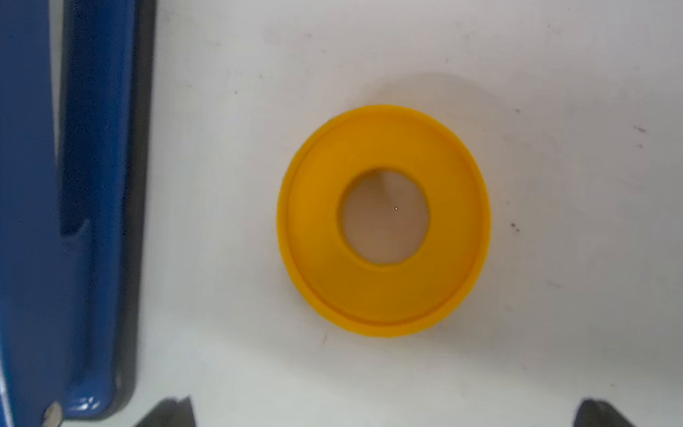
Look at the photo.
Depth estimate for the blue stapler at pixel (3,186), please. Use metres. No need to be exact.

Somewhere near 0.10 m.

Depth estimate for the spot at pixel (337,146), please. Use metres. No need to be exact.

Somewhere near 0.12 m.

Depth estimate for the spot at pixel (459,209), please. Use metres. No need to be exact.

Somewhere near 0.12 m.

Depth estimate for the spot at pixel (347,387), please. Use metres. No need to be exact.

Somewhere near 0.14 m.

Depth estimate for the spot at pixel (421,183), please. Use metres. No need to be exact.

Somewhere near 0.12 m.

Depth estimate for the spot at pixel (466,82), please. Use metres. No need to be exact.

Somewhere near 0.13 m.

